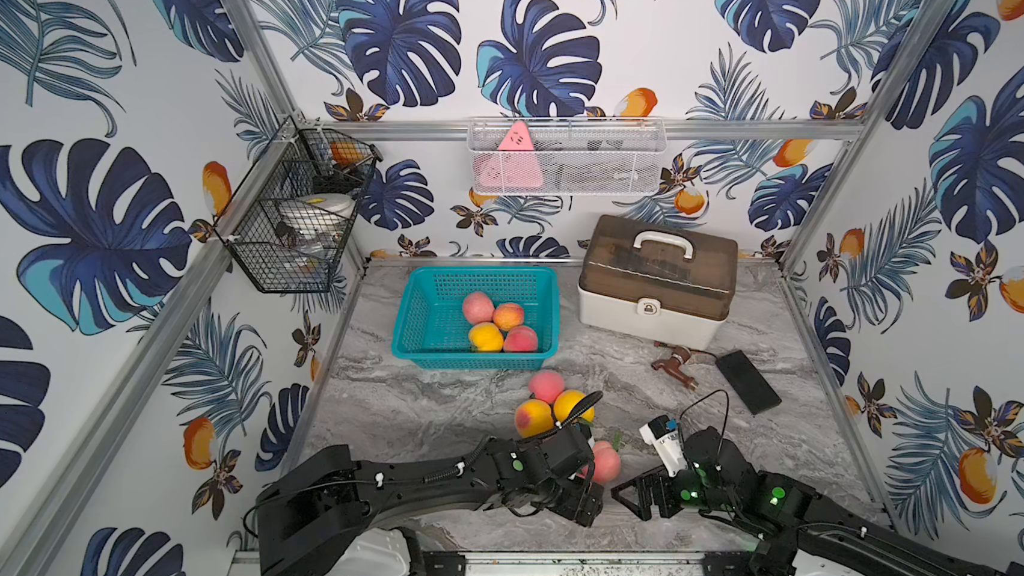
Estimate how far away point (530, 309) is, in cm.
112.3
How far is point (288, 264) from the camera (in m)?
0.825
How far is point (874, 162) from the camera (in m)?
0.953
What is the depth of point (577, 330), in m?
1.097
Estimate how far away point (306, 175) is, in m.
0.966
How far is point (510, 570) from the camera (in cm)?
78.2
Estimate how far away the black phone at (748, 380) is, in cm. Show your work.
Real size: about 14.5 cm
Opposite edges: (727, 352), (768, 408)
Apparent size = sqrt((768 - 727)^2 + (408 - 352)^2) = 69 px
Focal length: about 450 px
Depth = focal length * real size / apparent size = 450 * 14.5 / 69 = 94.6 cm
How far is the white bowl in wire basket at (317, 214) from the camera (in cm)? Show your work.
Real size: about 12.8 cm
Opposite edges: (280, 214), (354, 214)
Apparent size = 354 - 280 = 74 px
Depth = focal length * real size / apparent size = 450 * 12.8 / 74 = 77.8 cm
